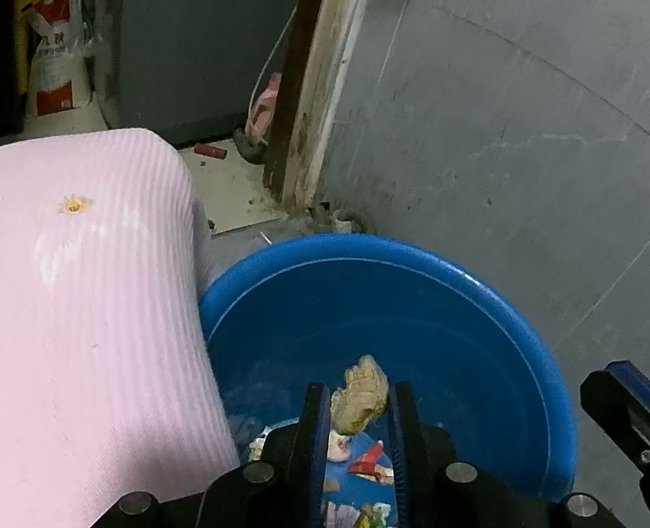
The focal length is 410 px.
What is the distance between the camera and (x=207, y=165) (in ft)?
3.463

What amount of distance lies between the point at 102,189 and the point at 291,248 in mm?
150

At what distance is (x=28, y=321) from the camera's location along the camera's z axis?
0.360 feet

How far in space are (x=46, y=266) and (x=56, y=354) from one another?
4.0 centimetres

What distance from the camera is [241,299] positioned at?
262 mm

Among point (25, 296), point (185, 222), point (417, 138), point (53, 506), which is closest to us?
point (53, 506)

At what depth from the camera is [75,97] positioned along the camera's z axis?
1.162 metres

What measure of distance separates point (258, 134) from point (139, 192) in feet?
3.176

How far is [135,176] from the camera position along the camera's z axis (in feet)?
0.588

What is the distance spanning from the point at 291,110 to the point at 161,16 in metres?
0.404

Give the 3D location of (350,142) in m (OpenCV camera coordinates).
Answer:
(0.053, -0.271, 0.864)

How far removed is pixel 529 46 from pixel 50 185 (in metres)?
0.613

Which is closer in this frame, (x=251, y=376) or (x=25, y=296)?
(x=25, y=296)

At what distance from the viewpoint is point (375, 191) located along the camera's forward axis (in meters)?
0.881

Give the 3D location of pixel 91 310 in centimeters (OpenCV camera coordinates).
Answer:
(-8.0, 1.4, 12.0)

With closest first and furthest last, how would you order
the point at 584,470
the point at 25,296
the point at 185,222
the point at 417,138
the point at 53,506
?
the point at 53,506, the point at 25,296, the point at 185,222, the point at 584,470, the point at 417,138

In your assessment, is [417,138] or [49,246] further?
[417,138]

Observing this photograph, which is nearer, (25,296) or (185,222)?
(25,296)

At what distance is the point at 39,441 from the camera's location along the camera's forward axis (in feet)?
0.279

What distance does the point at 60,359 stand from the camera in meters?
0.105

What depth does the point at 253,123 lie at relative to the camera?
108.1cm

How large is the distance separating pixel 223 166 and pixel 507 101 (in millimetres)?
760

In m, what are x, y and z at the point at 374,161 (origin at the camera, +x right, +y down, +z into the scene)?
(0.106, -0.224, 0.855)
